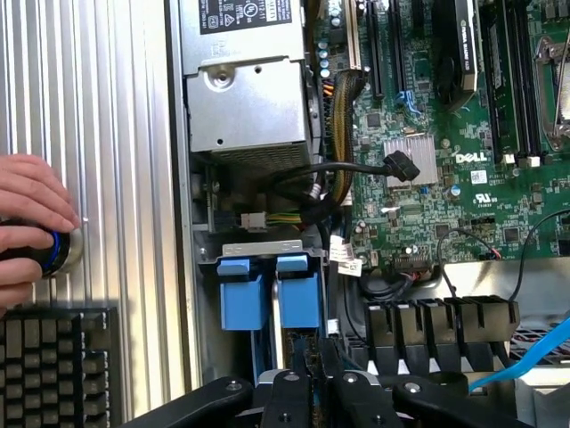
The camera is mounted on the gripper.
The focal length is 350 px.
### What's the distance to the keyboard at (x=53, y=357) from the camera position?
33 centimetres from the camera.

### Would you say the disk at (x=298, y=299) sits under 10 centimetres away from the camera?
no

### How far back from the lens is the spot at pixel (x=530, y=255)?
Looks like 30 centimetres.

### At what distance from the camera does the spot at pixel (x=191, y=201) appear?
The spot at pixel (x=191, y=201) sits about 20 centimetres away.

### How far off is the keyboard at (x=53, y=357) from the spot at pixel (x=264, y=159)?
Just about 29 centimetres.

### What depth does the camera see the spot at pixel (x=408, y=130) at?
It's about 32 centimetres away.

